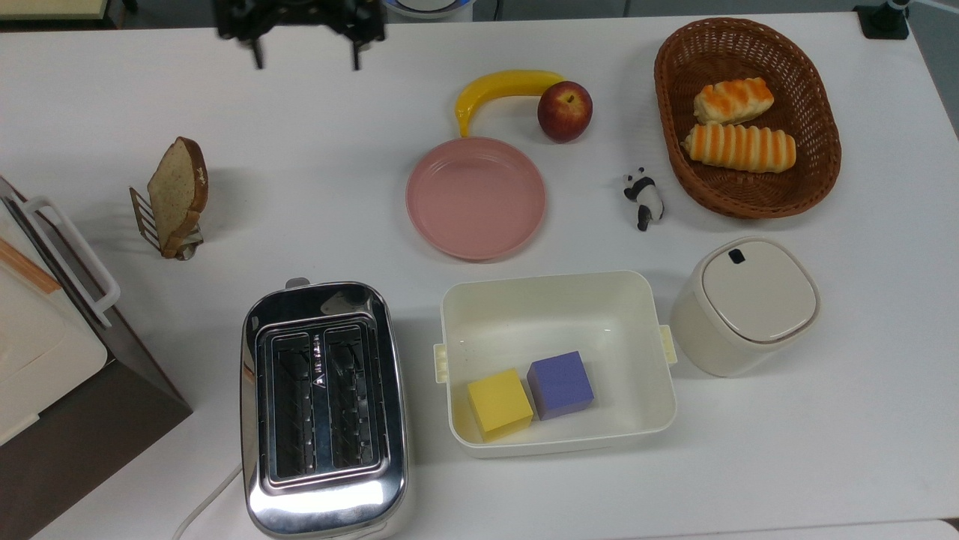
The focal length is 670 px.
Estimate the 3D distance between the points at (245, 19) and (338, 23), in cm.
9.1
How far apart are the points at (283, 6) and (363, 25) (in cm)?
8.0
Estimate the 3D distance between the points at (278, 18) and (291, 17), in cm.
1.4
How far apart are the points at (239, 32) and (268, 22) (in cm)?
4.0
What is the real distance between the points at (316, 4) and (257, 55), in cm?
9.4
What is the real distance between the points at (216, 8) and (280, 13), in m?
0.05
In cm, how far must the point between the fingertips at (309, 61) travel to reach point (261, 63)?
4.6
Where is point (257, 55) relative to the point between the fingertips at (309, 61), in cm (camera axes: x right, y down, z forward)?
-4.1, 0.4, -3.0
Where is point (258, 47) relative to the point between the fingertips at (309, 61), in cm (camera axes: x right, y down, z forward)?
-3.9, -0.2, -3.4
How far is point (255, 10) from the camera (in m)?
0.60
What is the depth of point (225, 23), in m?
0.59
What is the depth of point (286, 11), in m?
0.57
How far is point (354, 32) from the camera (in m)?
0.62
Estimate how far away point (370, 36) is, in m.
0.63
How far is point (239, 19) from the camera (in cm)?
61.1
